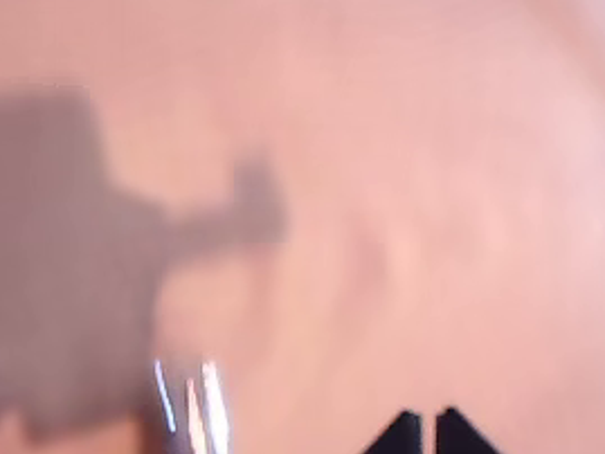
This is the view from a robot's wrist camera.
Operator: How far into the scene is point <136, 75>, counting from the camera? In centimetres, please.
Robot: Approx. 24.5 cm.
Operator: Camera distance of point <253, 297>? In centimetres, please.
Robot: Approx. 25.1 cm.
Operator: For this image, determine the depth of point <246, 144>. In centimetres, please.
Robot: Approx. 25.5 cm.
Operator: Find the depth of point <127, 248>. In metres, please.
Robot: Approx. 0.240 m.
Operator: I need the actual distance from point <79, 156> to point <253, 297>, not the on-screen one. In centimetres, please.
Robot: Approx. 5.3 cm.
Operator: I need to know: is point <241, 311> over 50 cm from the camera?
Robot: No.
